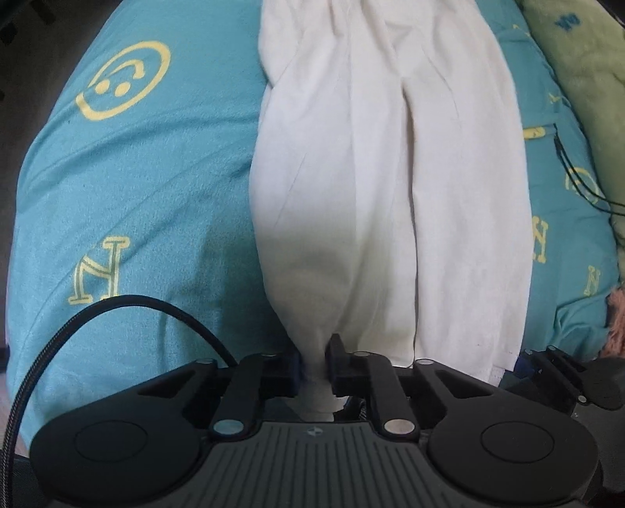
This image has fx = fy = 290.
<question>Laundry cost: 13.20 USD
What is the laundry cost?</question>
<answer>13.20 USD</answer>
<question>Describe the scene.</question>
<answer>A black gripper at the bottom of the view is at the end of a long piece of white fabric. The fabric lies on blue bedding printed with yellow letters and a smiley face. Black cables and a pale green cloth are also in view.</answer>
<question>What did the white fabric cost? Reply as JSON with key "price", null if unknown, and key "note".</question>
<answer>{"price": null, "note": "The photo doesn't show what it cost."}</answer>
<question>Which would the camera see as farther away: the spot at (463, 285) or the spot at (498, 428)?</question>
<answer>The spot at (463, 285).</answer>
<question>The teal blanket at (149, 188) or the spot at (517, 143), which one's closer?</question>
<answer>The teal blanket at (149, 188).</answer>
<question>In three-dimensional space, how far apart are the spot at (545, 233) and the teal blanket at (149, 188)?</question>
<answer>14.8 inches.</answer>
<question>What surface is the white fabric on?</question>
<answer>Blue bedding with yellow prints</answer>
